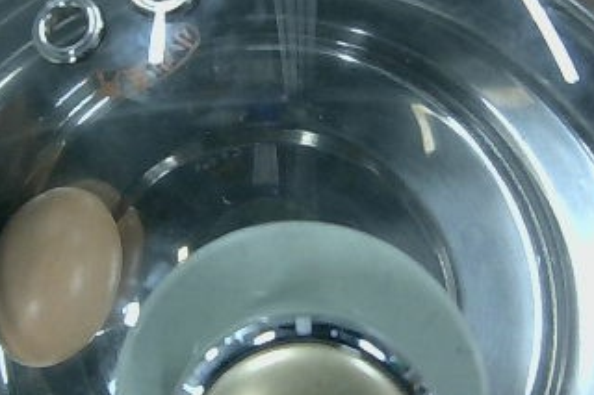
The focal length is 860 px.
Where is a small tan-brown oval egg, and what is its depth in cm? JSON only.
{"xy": [54, 264], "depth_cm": 26.7}
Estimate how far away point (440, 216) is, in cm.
27.1
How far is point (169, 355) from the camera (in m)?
0.156
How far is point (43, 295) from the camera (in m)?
0.265
